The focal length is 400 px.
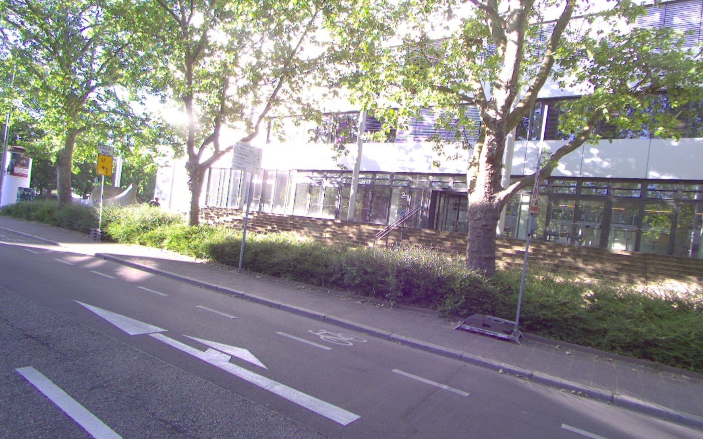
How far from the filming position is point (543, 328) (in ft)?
24.0

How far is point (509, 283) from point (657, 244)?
53.1 feet

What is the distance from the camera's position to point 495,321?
7.20 m

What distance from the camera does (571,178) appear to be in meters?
18.8

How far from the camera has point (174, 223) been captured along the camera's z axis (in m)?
14.7

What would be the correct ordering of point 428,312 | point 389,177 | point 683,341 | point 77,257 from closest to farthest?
1. point 683,341
2. point 428,312
3. point 77,257
4. point 389,177

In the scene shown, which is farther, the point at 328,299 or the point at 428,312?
the point at 328,299

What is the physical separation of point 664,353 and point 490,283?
299 centimetres

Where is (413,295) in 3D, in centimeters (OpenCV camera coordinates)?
(138, 163, 876)

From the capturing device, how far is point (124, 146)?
70.0 feet

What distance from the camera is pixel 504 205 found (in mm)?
8616

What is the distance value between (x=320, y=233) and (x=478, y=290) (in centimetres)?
1189

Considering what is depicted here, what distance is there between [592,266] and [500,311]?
7594 millimetres

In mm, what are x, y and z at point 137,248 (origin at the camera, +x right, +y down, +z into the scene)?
(-7670, 998, 14409)

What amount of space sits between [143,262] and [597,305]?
37.7ft

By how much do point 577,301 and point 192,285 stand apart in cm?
835

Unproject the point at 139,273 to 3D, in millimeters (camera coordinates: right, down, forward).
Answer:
(-5395, 1323, 10209)

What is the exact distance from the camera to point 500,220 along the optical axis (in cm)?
882

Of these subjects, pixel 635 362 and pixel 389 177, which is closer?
pixel 635 362

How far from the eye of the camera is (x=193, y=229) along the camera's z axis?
13754 mm

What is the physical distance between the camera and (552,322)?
7.17 meters

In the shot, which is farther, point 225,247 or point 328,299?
point 225,247

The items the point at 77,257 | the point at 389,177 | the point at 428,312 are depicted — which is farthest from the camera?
the point at 389,177
